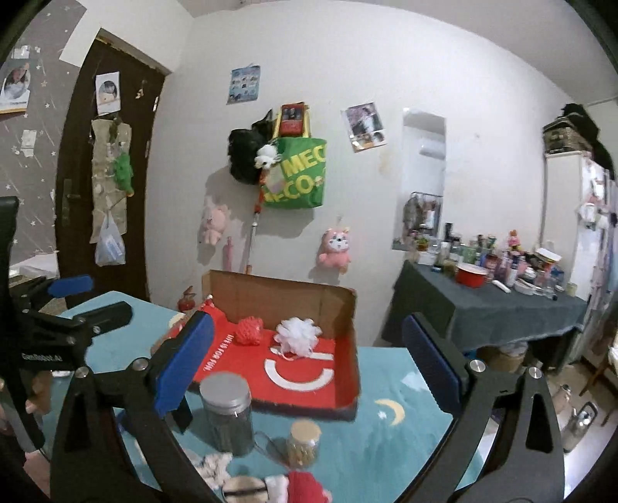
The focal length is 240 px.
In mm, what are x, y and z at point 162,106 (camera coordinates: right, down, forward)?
(-1103, -1064, 1340)

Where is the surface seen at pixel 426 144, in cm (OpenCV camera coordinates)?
(72.6, -61.6, 122.0)

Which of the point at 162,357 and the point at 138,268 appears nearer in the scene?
the point at 162,357

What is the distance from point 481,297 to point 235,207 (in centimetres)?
140.6

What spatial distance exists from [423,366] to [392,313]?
4.642 feet

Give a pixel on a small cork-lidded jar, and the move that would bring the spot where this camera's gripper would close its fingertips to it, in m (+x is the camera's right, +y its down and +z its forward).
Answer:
(303, 442), offset (-0.005, 0.181, 0.070)

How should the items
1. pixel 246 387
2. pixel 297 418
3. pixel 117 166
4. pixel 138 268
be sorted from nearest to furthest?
pixel 246 387 < pixel 297 418 < pixel 117 166 < pixel 138 268

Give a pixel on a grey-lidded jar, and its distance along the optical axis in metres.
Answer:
(228, 410), 0.193 metres

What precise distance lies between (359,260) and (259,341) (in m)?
1.007

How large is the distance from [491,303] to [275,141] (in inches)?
49.53

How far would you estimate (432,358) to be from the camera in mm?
77

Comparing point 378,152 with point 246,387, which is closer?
point 246,387

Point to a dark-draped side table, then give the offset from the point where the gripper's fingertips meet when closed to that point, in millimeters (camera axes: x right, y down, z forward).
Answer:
(482,309), offset (649, 196, 557)

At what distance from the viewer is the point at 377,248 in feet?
4.492

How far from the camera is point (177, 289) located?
62.31 inches

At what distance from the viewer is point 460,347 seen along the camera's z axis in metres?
0.715

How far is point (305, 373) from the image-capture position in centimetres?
41.9

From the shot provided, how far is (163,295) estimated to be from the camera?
1613mm

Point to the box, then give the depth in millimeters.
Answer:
(281, 298), 547 millimeters

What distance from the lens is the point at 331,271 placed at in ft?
4.669

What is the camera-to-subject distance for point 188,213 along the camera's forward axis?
57.62 inches
